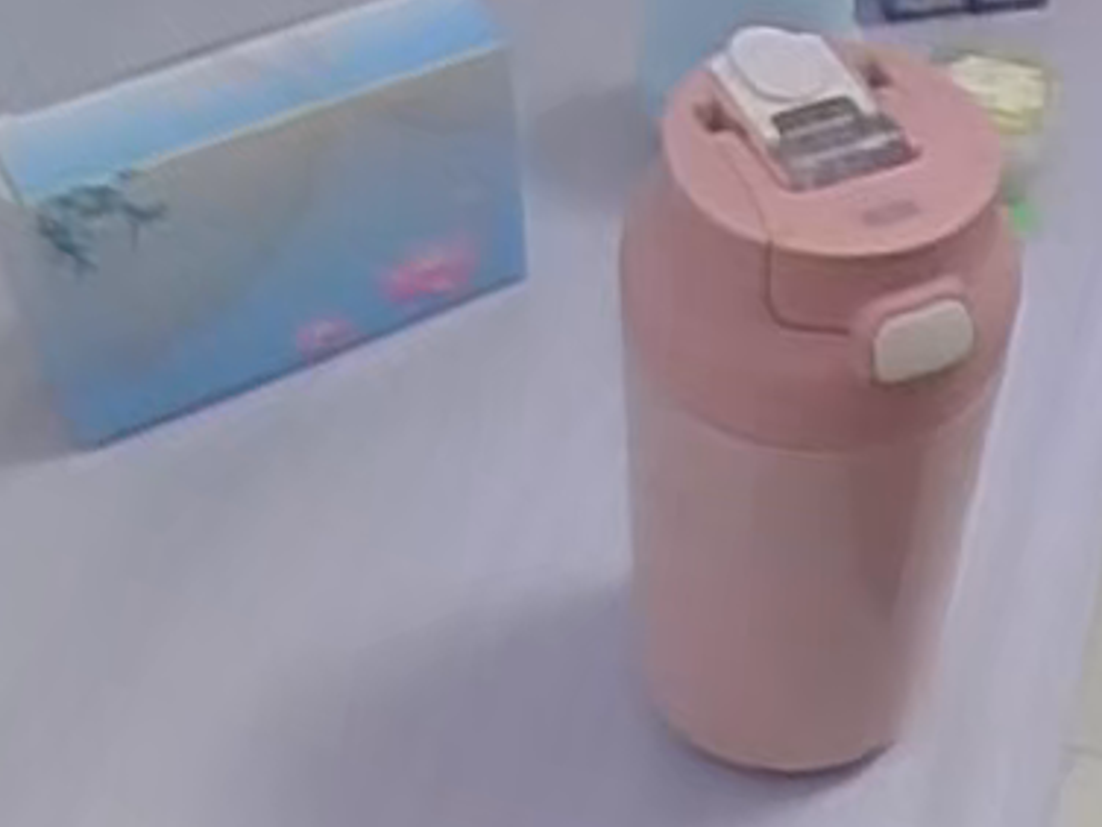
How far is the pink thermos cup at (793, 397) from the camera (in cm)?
42.7
